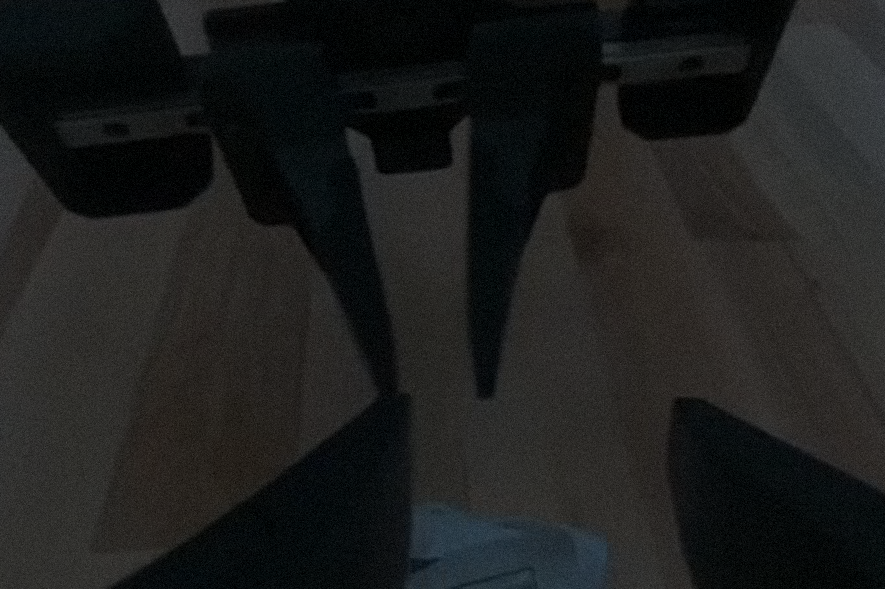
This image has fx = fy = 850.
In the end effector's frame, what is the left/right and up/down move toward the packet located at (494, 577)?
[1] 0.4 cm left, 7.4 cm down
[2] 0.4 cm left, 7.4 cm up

[1] 0.4 cm left, 7.4 cm down

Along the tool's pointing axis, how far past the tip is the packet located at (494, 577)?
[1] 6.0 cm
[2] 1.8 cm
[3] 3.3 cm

[1] 6.0 cm

